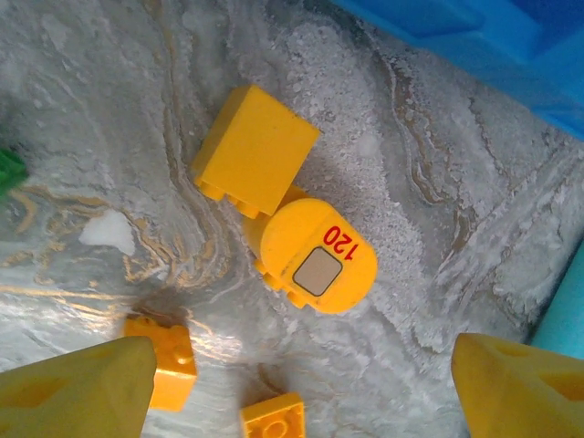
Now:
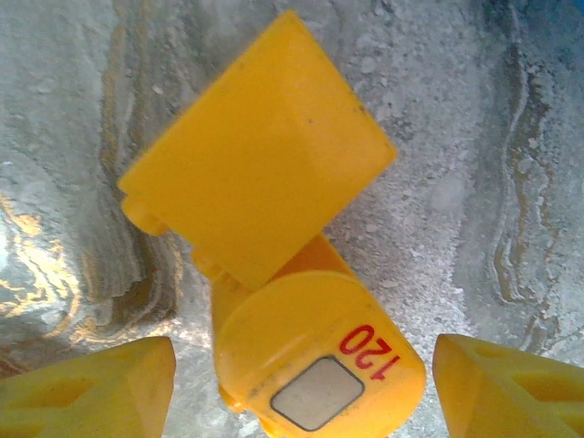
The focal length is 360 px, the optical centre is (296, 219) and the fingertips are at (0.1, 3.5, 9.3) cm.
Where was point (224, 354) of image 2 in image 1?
[265, 249]
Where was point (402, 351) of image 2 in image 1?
[358, 240]
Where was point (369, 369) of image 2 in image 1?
[342, 253]
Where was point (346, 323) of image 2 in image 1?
[323, 226]
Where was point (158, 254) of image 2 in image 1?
[211, 223]
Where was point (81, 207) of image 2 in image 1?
[166, 207]
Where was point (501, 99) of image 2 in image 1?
[380, 82]
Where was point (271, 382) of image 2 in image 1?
[291, 265]
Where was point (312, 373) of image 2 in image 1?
[312, 258]
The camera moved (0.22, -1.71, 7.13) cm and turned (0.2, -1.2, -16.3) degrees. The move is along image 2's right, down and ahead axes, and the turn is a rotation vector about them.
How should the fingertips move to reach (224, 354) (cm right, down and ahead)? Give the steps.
In image 1: (265, 249)
Lens distortion: small
Without the rotation = (265, 249) rotated by (-0.2, 1.2, 16.3) degrees = (265, 241)
Disparity in y = 241 - 354 = -113 px
Pixels from centre = 241 - 219 = 22 px
Depth = (focal length * move down - pixels from centre * move ahead) / disparity = (360 * (-1.71) - 22 * 7.13) / (-113) = (-615.6 - 156.86) / (-113) = -772.46 / (-113) = 6.8 cm
Right of the camera = (x - centre x) * depth / focal length = (224 - 296) * 6.8 / 360 = -1.4 cm
Down from the camera = (y - centre y) * depth / focal length = (354 - 219) * 6.8 / 360 = 2.5 cm
Offset = (right, down, depth) - fingertips = (-1.4, 2.5, 6.8) - (0.1, 3.5, 9.3) = (-1.5, -1.0, -2.5) cm
Would closing now pinch that exact spot? no
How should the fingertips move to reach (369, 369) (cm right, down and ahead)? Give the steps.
In image 1: (342, 253)
Lens distortion: small
Without the rotation = (342, 253) rotated by (-0.2, 1.2, 16.3) degrees = (338, 267)
Disparity in y = 267 - 369 = -102 px
Pixels from centre = 267 - 219 = 48 px
Depth = (focal length * move down - pixels from centre * move ahead) / disparity = (360 * (-1.71) - 48 * 7.13) / (-102) = (-615.6 - 342.24) / (-102) = -957.84 / (-102) = 9.4 cm
Right of the camera = (x - centre x) * depth / focal length = (369 - 296) * 9.4 / 360 = 1.9 cm
Down from the camera = (y - centre y) * depth / focal length = (369 - 219) * 9.4 / 360 = 3.9 cm
Offset = (right, down, depth) - fingertips = (1.9, 3.9, 9.4) - (0.1, 3.5, 9.3) = (1.8, 0.4, 0.1) cm
Would closing now pinch that exact spot? yes
